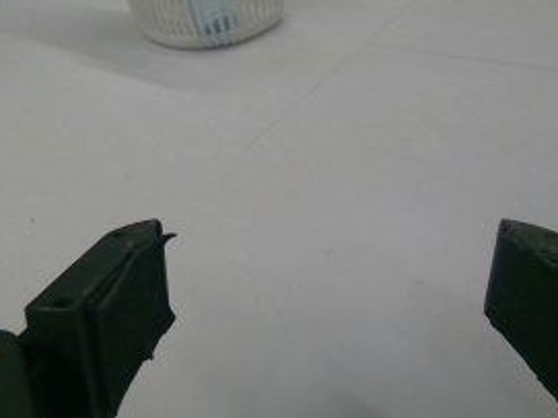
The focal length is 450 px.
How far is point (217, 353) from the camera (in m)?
0.15
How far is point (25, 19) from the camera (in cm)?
44.0
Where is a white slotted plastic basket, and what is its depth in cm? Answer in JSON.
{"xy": [190, 17], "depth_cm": 30.9}
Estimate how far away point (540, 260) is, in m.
0.08
